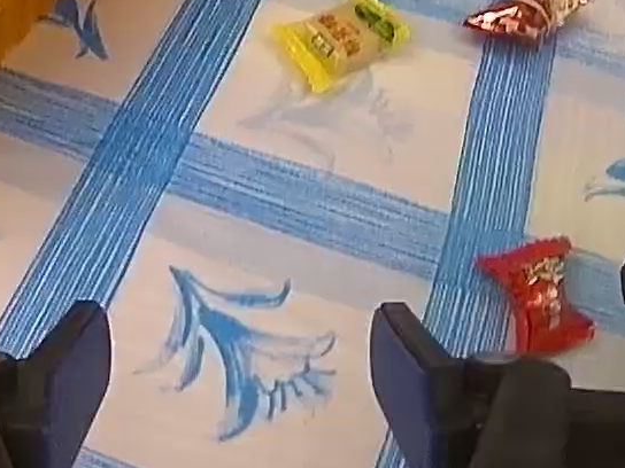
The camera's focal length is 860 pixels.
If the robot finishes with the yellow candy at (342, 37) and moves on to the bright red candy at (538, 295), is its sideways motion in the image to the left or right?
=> Right.
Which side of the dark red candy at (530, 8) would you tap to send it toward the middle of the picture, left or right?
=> Right.
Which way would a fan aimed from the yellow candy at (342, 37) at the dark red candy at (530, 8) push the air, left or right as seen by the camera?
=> Right.
